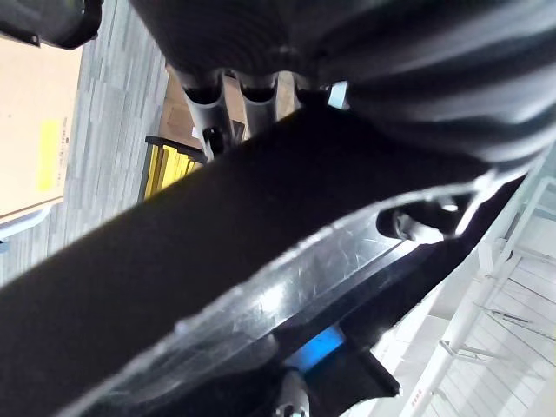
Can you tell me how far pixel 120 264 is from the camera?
0.086m

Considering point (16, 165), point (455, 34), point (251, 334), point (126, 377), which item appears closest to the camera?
point (455, 34)

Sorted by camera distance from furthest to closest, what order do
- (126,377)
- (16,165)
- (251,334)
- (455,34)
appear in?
(16,165)
(251,334)
(126,377)
(455,34)

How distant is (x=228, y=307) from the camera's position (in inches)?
6.62

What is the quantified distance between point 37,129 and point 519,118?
0.604m

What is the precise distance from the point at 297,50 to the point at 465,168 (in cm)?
6.5

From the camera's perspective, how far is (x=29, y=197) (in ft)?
1.500

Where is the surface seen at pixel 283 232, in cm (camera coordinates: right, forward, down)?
(-0.1, 8.6, 0.2)

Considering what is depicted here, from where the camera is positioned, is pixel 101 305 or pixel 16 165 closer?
pixel 101 305

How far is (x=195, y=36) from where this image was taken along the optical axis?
2.85 inches

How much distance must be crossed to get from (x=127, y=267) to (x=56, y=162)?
0.564 m

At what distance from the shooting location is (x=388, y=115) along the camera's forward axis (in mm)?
79

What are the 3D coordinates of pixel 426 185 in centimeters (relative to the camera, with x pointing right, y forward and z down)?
(4.6, 9.0, -1.3)

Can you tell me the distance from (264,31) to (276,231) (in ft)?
0.175

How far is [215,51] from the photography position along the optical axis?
76 millimetres

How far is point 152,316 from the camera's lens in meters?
0.081

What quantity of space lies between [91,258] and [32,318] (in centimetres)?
2.2

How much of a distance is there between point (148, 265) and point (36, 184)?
551 mm

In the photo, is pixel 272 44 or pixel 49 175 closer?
pixel 272 44

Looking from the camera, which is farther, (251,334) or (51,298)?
(251,334)

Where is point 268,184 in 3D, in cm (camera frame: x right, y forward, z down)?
(-0.6, 9.4, -1.4)

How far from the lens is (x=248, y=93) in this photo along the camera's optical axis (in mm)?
131

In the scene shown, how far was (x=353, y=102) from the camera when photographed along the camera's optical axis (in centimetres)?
8.9
